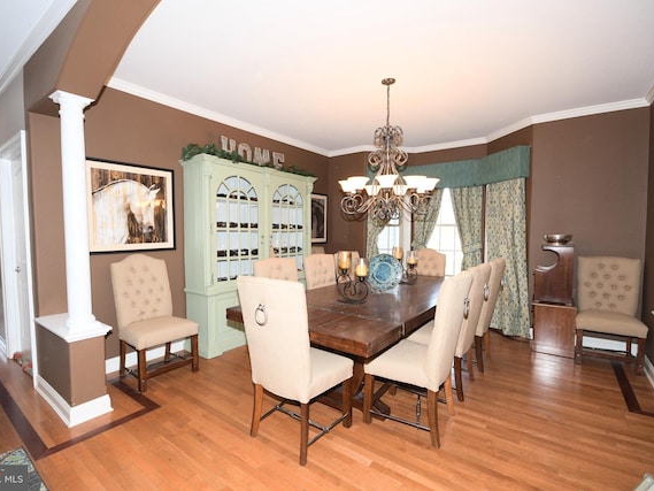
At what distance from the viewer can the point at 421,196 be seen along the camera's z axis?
10.9 ft

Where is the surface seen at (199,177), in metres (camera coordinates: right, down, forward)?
(-1.28, -0.68, 3.34)

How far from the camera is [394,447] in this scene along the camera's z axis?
2.12m

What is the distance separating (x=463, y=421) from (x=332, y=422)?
0.94 meters

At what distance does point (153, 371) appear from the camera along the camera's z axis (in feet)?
9.29

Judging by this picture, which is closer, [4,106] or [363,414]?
[363,414]

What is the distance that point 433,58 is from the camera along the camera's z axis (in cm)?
264

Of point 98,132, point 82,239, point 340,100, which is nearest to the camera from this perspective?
point 82,239

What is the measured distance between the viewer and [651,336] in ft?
10.9

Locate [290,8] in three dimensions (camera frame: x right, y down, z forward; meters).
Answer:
(-0.23, -1.44, 2.04)

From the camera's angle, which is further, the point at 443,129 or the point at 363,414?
the point at 443,129

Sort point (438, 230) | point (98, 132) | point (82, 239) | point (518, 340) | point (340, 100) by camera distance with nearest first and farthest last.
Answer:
point (82, 239)
point (98, 132)
point (340, 100)
point (518, 340)
point (438, 230)

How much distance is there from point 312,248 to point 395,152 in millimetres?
2600

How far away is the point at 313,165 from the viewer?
5.38 metres

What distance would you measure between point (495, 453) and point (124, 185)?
3589 millimetres

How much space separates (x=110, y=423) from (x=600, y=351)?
4.66 meters

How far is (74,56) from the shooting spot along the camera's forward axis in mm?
1986

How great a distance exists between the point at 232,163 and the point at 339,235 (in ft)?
8.09

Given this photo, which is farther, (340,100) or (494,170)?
(494,170)

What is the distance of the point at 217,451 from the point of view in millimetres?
2043

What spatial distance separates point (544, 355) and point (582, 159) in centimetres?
222

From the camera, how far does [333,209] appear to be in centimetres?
566

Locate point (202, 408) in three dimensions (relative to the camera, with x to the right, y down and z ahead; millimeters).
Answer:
(-938, 1228, 2509)
